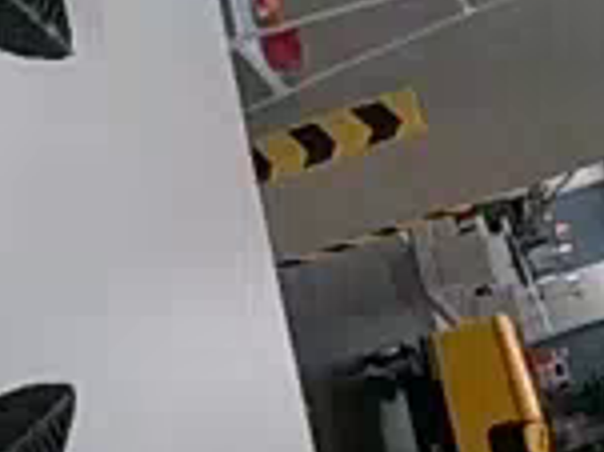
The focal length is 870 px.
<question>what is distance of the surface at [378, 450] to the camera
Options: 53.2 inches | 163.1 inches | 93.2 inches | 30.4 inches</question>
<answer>163.1 inches</answer>
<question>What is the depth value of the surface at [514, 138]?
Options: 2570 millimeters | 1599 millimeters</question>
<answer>2570 millimeters</answer>
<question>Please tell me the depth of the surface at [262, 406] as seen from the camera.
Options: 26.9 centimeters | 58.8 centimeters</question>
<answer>58.8 centimeters</answer>
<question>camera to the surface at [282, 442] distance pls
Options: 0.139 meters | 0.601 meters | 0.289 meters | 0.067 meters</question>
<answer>0.601 meters</answer>
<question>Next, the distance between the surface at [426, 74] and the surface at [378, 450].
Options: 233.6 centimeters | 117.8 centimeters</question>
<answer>233.6 centimeters</answer>
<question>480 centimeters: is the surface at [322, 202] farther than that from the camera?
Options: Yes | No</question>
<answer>No</answer>
